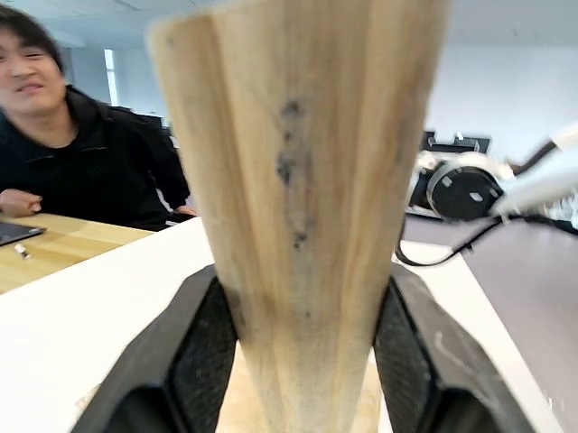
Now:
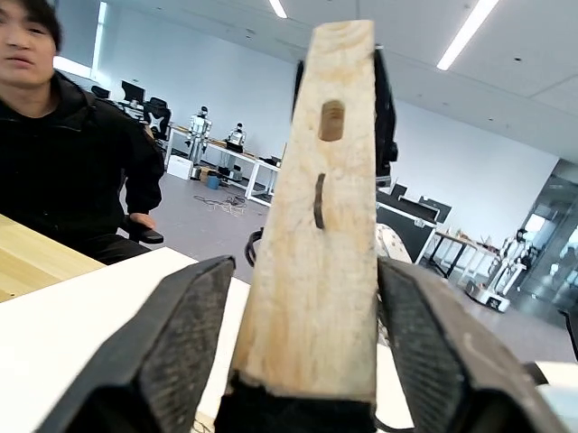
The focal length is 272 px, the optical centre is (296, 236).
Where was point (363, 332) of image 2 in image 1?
moved
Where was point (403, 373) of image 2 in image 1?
on the gripper
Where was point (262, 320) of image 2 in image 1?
moved
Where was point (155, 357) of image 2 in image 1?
on the gripper
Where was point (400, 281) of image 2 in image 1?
on the gripper
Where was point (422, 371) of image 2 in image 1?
on the gripper
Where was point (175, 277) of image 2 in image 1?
on the gripper
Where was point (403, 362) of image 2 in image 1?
on the gripper
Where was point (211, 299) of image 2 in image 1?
on the gripper
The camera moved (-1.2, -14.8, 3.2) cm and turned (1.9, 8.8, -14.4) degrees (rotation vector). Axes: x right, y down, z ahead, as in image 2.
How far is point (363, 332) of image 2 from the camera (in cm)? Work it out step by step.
Same point in image 1: it moved, so can't triangulate
Estimated depth ≈ 7.7 cm
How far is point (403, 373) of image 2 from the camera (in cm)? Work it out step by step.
Same point in image 1: it moves with the camera, so can't triangulate
Estimated depth ≈ 7.4 cm
